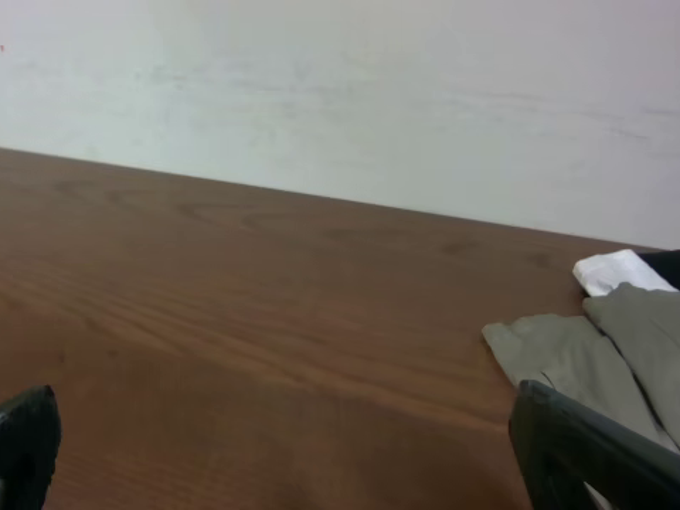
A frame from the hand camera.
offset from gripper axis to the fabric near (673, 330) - 262 mm to the right, 103 mm down
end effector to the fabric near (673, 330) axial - 186 mm
